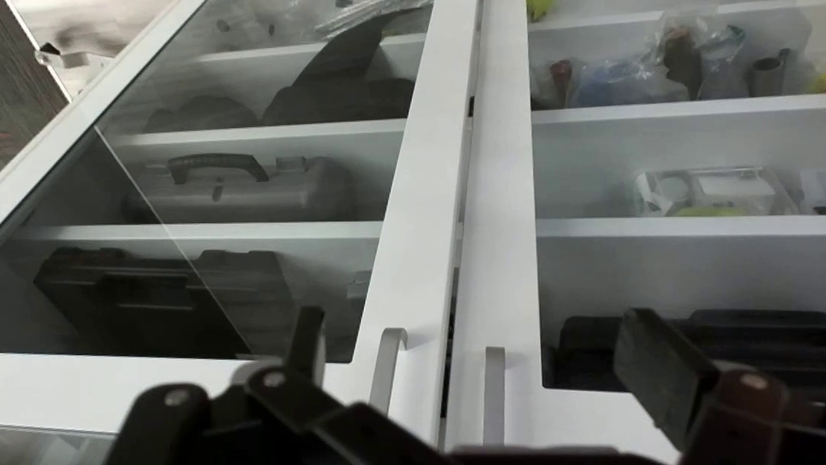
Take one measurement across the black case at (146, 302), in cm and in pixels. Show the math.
Actual size ≈ 30.0 cm
Endpoints: (52, 301), (295, 305)
Size in the image = √((295 − 52)² + (305 − 301)²) = 243 px
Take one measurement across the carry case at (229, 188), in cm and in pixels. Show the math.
Actual size ≈ 31.0 cm
Endpoints: (139, 188), (351, 188)
Size in the image = 351 − 139 = 212 px
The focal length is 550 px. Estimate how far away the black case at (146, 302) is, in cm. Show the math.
Depth = focal length × actual size / size in the image = 550 × 30.0 / 243 = 67.9 cm
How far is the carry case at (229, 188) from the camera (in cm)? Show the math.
Depth = focal length × actual size / size in the image = 550 × 31.0 / 212 = 80.4 cm
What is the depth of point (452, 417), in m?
0.37
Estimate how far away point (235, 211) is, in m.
0.73
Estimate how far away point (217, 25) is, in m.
1.13
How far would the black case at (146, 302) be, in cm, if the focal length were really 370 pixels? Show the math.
Depth = focal length × actual size / size in the image = 370 × 30.0 / 243 = 45.7 cm
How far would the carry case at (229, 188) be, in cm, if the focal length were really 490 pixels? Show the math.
Depth = focal length × actual size / size in the image = 490 × 31.0 / 212 = 71.7 cm
